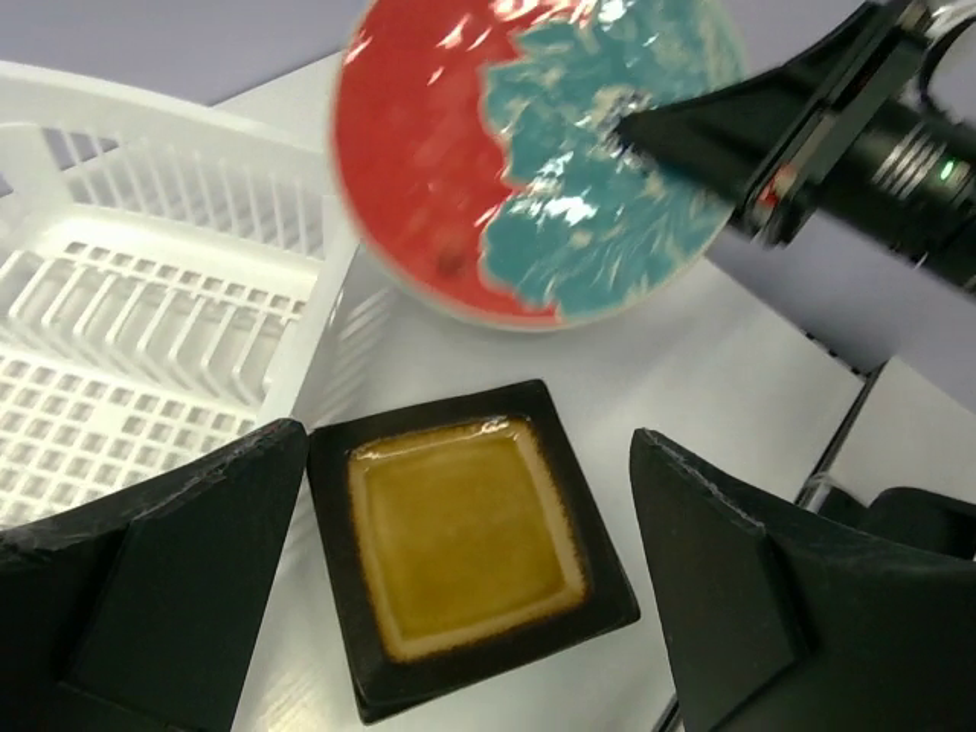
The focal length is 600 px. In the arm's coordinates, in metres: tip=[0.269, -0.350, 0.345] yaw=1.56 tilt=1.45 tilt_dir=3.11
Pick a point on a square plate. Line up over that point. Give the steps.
Square plate: at (473, 560)
Where the gripper would land: (387, 631)
Offset right in the image ≈ 0.058 m
Offset up in the image ≈ 0.053 m
Image right, in the arm's axes = (cos(yaw), sin(yaw)) = (cos(1.56), sin(1.56)) = (0.011, 1.000)
Image up, in the arm's axes = (-sin(yaw), cos(yaw)) = (-1.000, 0.011)
Move = offset right * image right + offset up * image up = 0.058 * (0.011, 1.000) + 0.053 * (-1.000, 0.011) = (-0.052, 0.059) m
Target = tip + move = (0.269, -0.350) + (-0.052, 0.059) = (0.217, -0.291) m
Length of the move = sqrt((-0.052)^2 + 0.059^2) = 0.079 m
Lined up already (within 0.02 m)? 0.079 >= 0.02, so no
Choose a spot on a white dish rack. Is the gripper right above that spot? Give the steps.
White dish rack: at (185, 308)
Where the gripper would land: (387, 631)
Offset right in the image ≈ -0.192 m
Offset up in the image ≈ 0.243 m
Image right, in the arm's axes = (cos(yaw), sin(yaw)) = (cos(1.56), sin(1.56)) = (0.011, 1.000)
Image up, in the arm's axes = (-sin(yaw), cos(yaw)) = (-1.000, 0.011)
Move = offset right * image right + offset up * image up = -0.192 * (0.011, 1.000) + 0.243 * (-1.000, 0.011) = (-0.245, -0.189) m
Target = tip + move = (0.269, -0.350) + (-0.245, -0.189) = (0.024, -0.539) m
Length of the move = sqrt((-0.245)^2 + (-0.189)^2) = 0.309 m
Lined up (within 0.02 m)? 0.309 >= 0.02, so no
